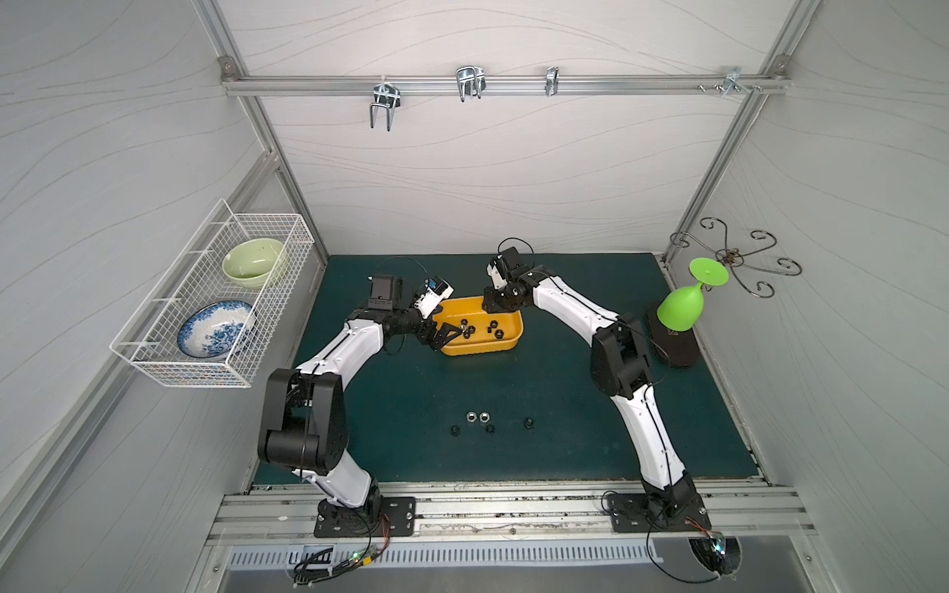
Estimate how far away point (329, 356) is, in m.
0.532
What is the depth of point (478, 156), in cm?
96.0
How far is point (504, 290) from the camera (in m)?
0.872
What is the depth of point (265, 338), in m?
0.644
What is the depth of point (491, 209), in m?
1.144
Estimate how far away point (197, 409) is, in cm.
70.7
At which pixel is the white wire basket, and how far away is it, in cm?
(215, 316), 64.9 cm
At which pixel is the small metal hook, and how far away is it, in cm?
(551, 87), 79.1 cm
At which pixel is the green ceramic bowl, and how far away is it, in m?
(248, 263), 0.732 m
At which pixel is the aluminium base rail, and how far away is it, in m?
(447, 511), 0.764 m
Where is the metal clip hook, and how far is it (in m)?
(472, 85), 0.779 m
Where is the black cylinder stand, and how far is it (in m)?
(686, 348), 0.998 m
